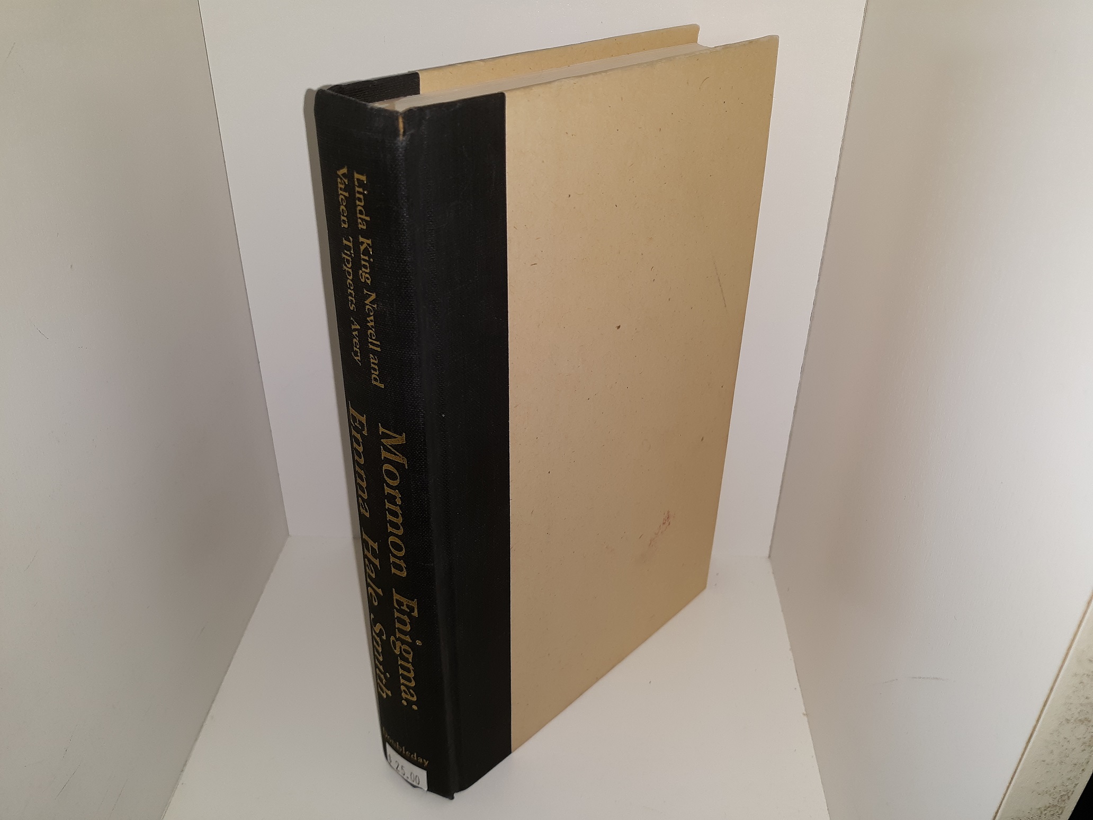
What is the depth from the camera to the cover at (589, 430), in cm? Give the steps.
Edge pixels: (431, 67), (522, 744)
True size across the line of sight ~ 24.8 cm
Apparent size = sqrt((522 - 431)**2 + (744 - 67)**2) = 683 px
Focal length ~ 880 px
Depth = focal length * true size / apparent size = 880 * 24.8 / 683 = 32.0 cm
